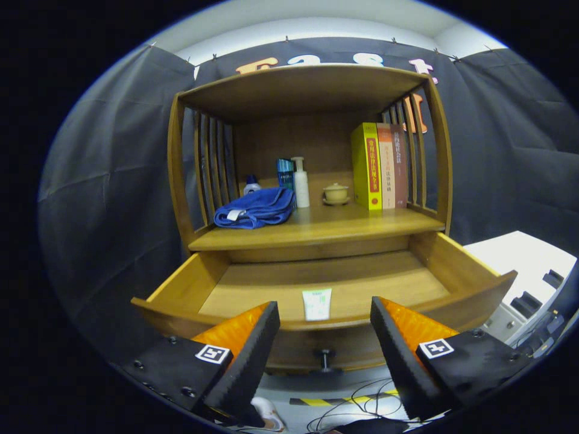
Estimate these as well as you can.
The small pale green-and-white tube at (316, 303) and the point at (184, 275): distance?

9.7 in

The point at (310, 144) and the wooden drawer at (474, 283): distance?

24.9 in

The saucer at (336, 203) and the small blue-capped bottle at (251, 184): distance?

11.3 in

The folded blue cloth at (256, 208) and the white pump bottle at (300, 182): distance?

8.8 in

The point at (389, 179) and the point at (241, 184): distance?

19.1 in

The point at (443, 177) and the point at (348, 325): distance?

13.9 in

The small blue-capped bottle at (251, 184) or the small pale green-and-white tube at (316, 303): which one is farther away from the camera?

The small blue-capped bottle

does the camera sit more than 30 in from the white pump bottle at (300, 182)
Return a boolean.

False

